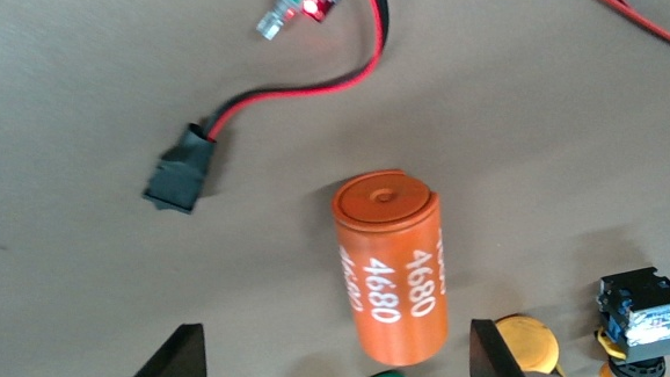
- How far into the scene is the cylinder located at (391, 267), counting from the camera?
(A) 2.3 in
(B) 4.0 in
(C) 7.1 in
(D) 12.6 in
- C
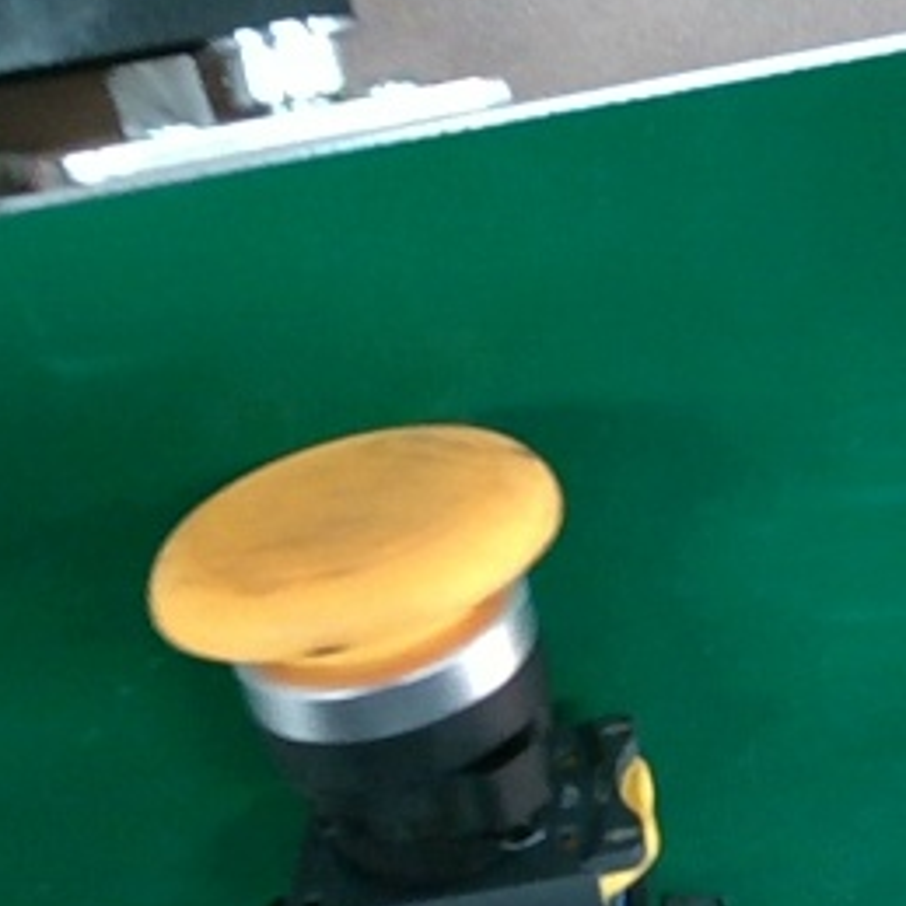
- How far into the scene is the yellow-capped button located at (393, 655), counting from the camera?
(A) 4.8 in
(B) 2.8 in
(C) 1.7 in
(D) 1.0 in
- A
